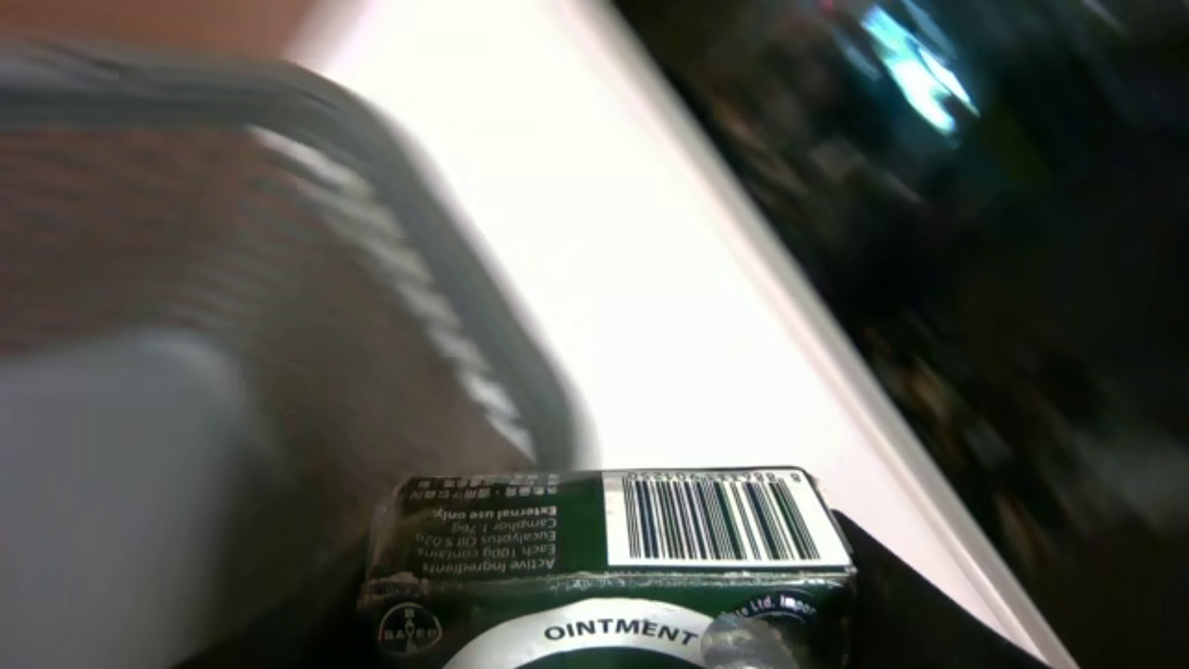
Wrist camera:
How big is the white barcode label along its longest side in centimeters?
2.8
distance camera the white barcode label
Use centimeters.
7.4
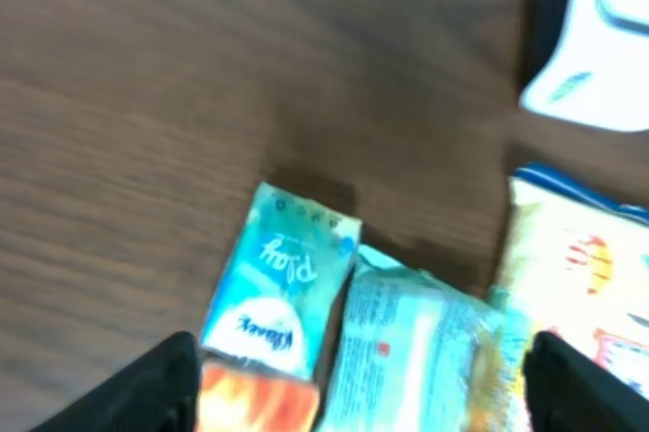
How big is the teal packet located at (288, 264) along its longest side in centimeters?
7.2
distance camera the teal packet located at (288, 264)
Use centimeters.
21.6
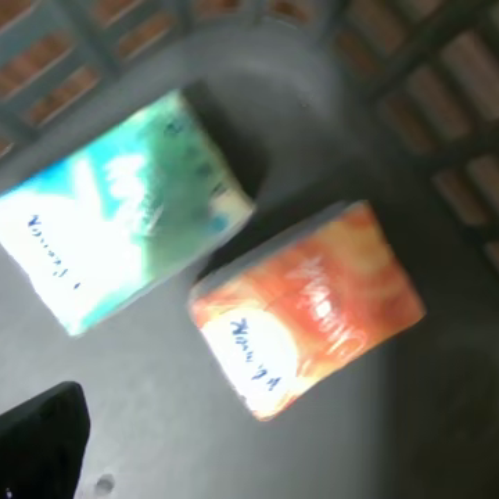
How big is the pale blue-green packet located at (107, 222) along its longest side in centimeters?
7.3
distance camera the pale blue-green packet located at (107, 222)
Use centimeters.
14.5
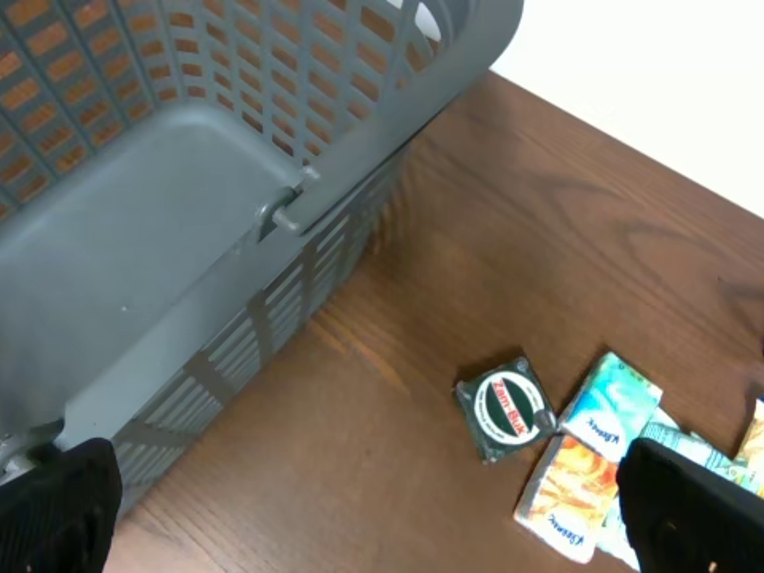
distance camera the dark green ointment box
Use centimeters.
40.1
